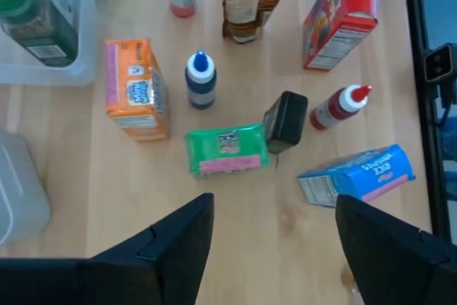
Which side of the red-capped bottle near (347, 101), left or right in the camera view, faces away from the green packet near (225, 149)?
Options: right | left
right

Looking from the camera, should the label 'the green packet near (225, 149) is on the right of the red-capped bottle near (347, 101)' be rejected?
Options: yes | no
yes

